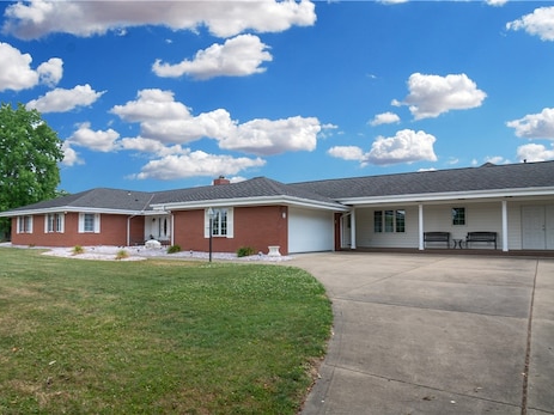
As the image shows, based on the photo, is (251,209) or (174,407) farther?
(251,209)

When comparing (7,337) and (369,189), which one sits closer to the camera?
(7,337)

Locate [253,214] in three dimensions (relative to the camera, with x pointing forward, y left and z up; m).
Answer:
(19.12, 1.08, -0.33)

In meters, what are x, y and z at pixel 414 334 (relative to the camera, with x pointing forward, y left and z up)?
(5.74, -1.89, -1.74)

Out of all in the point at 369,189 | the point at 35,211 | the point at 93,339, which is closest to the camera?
the point at 93,339

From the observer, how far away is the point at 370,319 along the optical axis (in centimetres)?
645

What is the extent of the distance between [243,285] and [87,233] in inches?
847

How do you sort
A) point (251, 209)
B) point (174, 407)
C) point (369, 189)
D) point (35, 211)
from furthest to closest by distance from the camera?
1. point (35, 211)
2. point (369, 189)
3. point (251, 209)
4. point (174, 407)

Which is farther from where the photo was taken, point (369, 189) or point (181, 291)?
point (369, 189)

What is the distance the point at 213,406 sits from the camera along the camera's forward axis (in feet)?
12.6

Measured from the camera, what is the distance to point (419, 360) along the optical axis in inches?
191

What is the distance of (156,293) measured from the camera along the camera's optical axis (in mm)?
8429

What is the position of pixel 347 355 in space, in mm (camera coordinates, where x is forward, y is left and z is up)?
(5049, -851, -1787)

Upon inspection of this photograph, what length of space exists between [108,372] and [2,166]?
1508 inches

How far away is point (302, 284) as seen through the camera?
30.5ft

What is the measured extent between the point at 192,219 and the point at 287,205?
579 cm

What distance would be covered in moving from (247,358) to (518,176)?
1921 centimetres

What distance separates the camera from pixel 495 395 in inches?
157

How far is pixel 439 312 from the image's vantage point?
22.4ft

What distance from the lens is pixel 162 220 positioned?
97.5 feet

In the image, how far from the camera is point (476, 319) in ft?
20.9

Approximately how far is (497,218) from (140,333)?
1897 cm

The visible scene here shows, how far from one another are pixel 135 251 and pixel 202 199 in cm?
564
